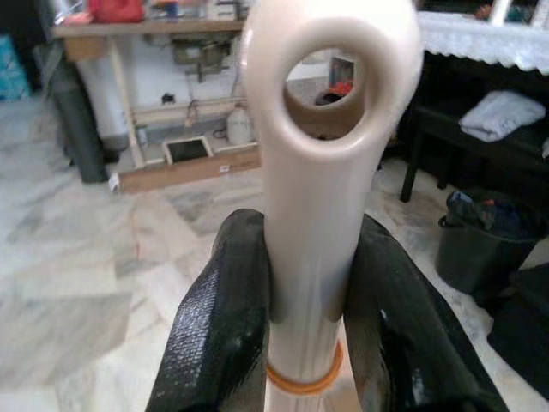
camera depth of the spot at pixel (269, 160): 63 millimetres
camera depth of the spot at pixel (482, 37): 1175 millimetres
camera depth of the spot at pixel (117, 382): 884 millimetres
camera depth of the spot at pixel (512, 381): 892 millimetres
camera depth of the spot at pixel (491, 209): 1066 millimetres
